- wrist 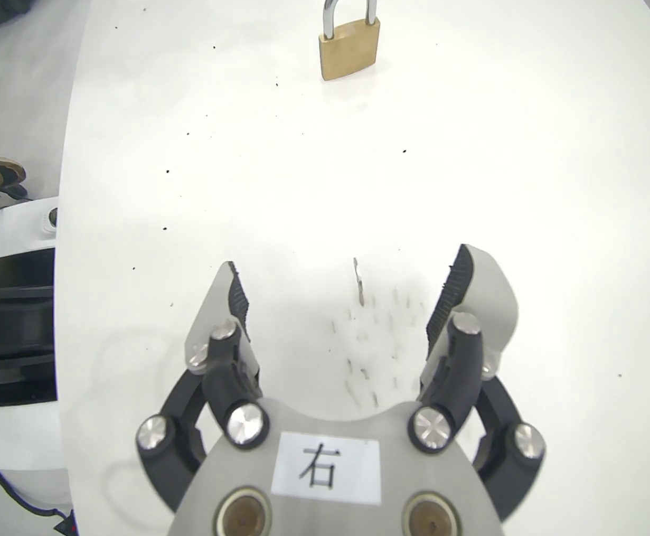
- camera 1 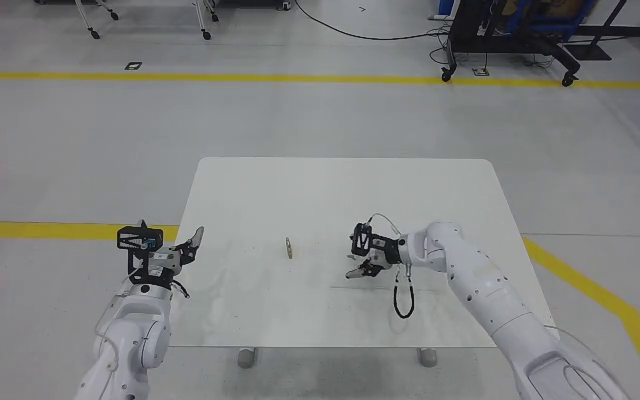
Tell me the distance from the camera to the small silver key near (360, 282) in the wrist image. 16.1 cm
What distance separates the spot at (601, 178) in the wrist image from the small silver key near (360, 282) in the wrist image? 19.1 cm
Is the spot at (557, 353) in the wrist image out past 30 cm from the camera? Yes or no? No
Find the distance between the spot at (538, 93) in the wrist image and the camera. 17.5 cm
